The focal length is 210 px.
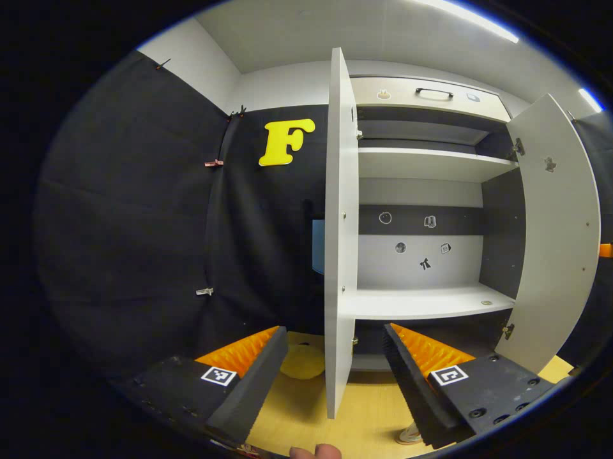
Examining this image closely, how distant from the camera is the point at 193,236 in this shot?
866mm

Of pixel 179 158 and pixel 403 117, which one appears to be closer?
pixel 403 117

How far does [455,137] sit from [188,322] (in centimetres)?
143.6

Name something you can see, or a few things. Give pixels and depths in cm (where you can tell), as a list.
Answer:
- flat yellow round coaster [303, 363]
- dark handle [435, 94]: 37.4 cm
- white shoe [411, 435]
- cabinet [425, 192]: 67.7 cm

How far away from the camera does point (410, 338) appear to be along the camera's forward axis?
4.27 inches

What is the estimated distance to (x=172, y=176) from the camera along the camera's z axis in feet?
2.435

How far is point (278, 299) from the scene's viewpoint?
0.900 m

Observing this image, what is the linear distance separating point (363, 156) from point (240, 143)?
793 millimetres

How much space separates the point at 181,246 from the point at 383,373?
3.245 feet

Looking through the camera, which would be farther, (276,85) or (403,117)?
(276,85)

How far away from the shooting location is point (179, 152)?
75.1 cm

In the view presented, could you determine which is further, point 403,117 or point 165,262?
point 165,262

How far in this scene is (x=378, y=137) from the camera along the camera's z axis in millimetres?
671

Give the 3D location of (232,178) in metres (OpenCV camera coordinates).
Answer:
(-0.382, -0.294, 0.966)

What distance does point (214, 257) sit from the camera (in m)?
0.910

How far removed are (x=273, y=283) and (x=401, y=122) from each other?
89.9cm

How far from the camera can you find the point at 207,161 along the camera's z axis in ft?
3.036

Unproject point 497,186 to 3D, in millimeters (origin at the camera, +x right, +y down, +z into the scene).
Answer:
(654, -180, 461)
